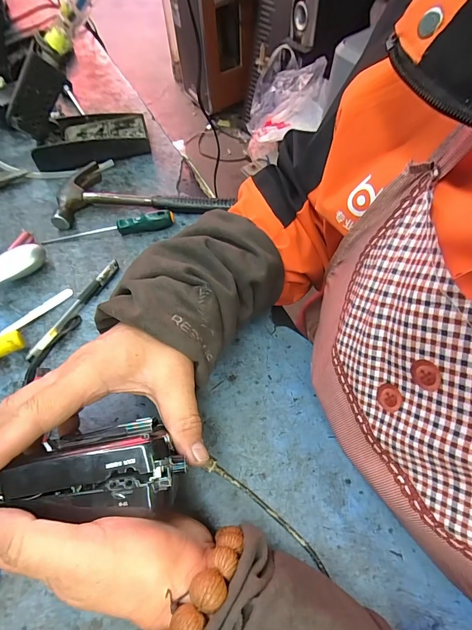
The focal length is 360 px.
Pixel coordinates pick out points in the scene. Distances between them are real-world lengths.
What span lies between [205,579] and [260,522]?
4.82 inches

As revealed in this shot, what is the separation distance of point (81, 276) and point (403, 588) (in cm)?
43.2

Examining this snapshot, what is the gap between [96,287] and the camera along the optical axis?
0.408 m

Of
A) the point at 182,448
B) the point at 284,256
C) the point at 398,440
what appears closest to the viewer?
the point at 398,440

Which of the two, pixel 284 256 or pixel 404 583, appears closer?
pixel 404 583

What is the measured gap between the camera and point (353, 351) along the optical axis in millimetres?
233

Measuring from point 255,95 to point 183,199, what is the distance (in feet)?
4.650

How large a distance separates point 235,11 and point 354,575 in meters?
2.222

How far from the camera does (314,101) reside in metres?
1.510

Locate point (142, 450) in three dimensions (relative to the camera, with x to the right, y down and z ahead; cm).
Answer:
(-5.6, 8.3, 20.3)

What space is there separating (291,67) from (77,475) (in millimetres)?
1702

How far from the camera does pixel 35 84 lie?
46.3 cm

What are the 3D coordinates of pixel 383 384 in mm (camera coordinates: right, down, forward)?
(89, 44, 214)

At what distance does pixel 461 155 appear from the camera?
0.201 m

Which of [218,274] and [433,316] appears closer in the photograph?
[433,316]

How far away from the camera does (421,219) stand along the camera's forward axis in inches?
8.11

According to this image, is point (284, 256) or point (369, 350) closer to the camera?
point (369, 350)

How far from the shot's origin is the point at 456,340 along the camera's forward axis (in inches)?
6.76

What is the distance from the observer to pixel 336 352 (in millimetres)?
251

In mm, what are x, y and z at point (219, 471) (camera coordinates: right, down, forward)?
(-14, 139, 295)

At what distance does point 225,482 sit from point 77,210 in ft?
1.269

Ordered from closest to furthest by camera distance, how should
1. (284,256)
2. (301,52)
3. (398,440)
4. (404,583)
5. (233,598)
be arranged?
(233,598), (398,440), (404,583), (284,256), (301,52)

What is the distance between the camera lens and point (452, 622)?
239mm
